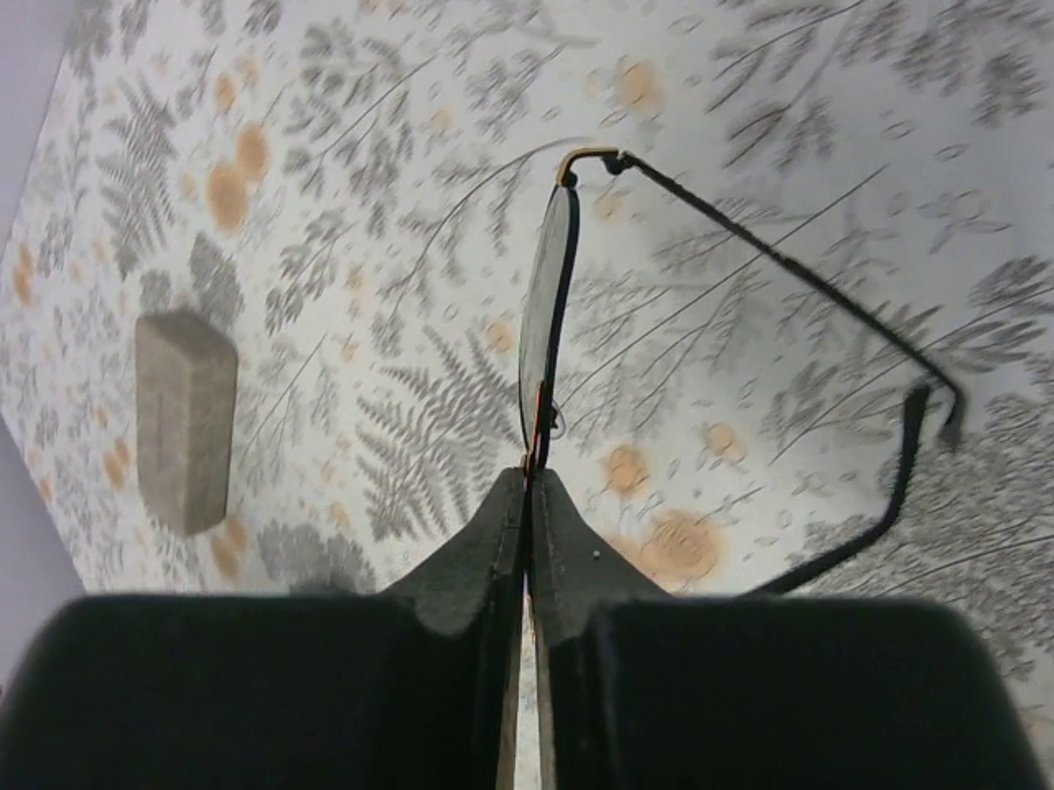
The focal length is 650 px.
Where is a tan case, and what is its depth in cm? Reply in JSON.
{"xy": [181, 422], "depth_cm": 41.8}
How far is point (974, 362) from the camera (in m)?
0.189
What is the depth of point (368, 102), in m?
0.299
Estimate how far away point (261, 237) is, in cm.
37.4
